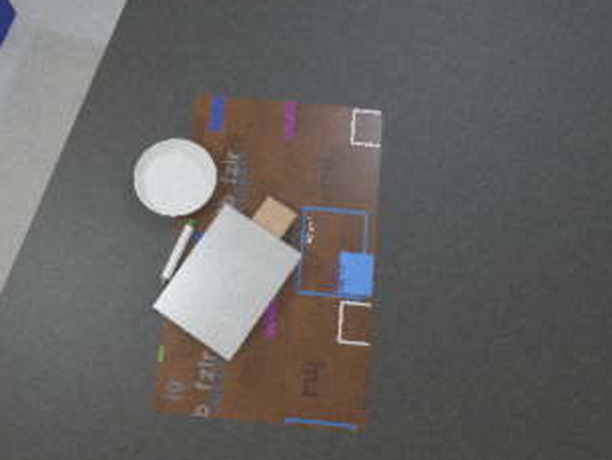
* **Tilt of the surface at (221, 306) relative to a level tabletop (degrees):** 8 degrees
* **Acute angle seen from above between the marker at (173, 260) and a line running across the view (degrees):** 68 degrees
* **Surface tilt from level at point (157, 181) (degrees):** 0 degrees
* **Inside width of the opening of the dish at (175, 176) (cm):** 13.9 cm
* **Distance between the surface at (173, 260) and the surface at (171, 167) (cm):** 17.2 cm
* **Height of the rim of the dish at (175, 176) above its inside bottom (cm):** 2.0 cm
